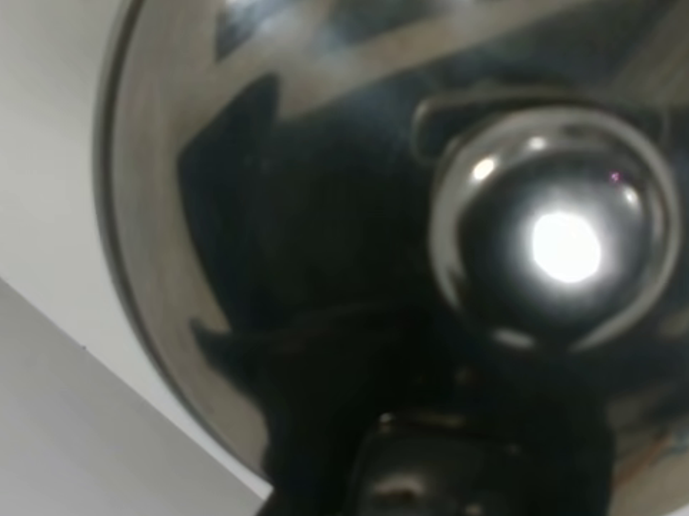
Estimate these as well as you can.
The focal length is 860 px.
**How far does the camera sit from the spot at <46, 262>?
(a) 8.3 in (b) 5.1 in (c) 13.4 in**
c

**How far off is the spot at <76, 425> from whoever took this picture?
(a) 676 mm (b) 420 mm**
b

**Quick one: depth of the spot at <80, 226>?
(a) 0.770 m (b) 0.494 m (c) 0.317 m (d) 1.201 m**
c

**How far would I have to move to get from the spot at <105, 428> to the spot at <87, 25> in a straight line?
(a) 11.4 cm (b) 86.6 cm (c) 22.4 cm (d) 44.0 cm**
c

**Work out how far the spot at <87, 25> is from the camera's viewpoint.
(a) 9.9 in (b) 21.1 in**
a

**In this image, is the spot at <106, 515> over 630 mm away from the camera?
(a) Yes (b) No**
b

